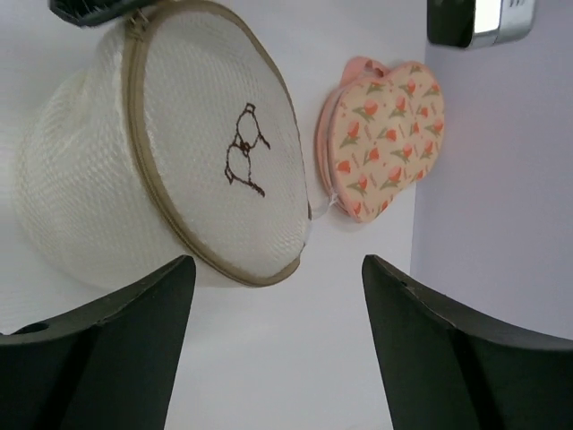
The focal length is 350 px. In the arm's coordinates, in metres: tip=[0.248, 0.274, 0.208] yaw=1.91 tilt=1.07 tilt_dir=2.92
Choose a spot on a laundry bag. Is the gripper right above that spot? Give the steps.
Laundry bag: at (162, 156)
Where the gripper would land: (215, 253)
Offset right in the image ~ -0.030 m
Offset up in the image ~ 0.047 m
Image right, in the arm's axes = (cos(yaw), sin(yaw)) = (cos(1.91), sin(1.91)) = (-0.333, 0.943)
Image up, in the arm's axes = (-sin(yaw), cos(yaw)) = (-0.943, -0.333)
Move = offset right * image right + offset up * image up = -0.030 * (-0.333, 0.943) + 0.047 * (-0.943, -0.333) = (-0.034, -0.044) m
Target = tip + move = (0.248, 0.274) + (-0.034, -0.044) = (0.214, 0.230) m
Length of the move = sqrt((-0.034)**2 + (-0.044)**2) = 0.056 m
Lined up (within 0.02 m)? 0.056 >= 0.02, so no
